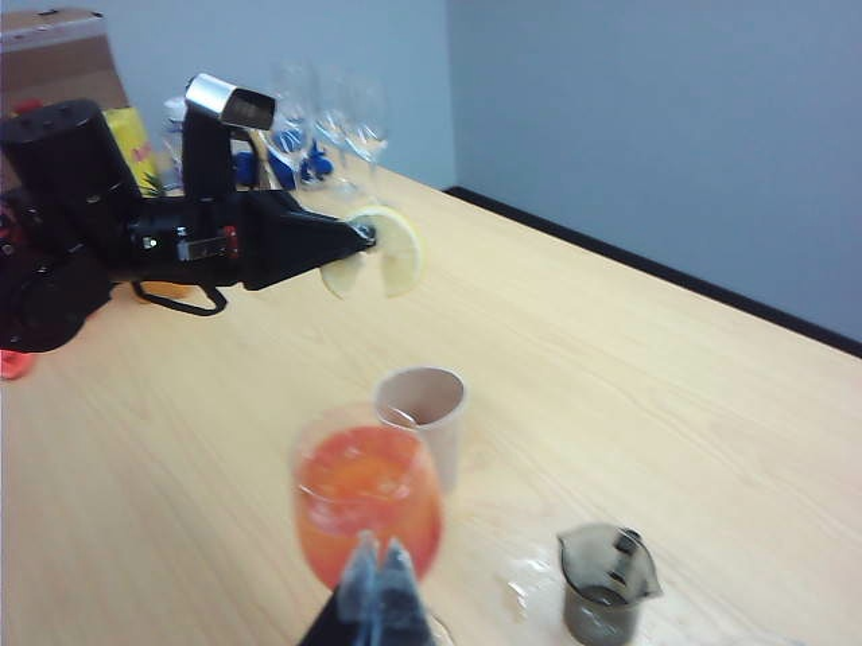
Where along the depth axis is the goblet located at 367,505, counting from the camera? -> About 11.2 inches.
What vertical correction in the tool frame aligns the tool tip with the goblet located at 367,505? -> The gripper should go 5.5 inches down.
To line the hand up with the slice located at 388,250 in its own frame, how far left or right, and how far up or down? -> You'd move 1.2 inches left and 3.3 inches down.
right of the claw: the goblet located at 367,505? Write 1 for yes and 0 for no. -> 0
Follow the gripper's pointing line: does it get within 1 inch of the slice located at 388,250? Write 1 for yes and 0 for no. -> 0
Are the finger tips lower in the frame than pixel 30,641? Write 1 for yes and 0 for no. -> 0.
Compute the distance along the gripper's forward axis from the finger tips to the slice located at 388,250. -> 11.6 inches ahead.
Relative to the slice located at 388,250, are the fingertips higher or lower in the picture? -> In the picture, the fingertips appear lower than the slice located at 388,250.
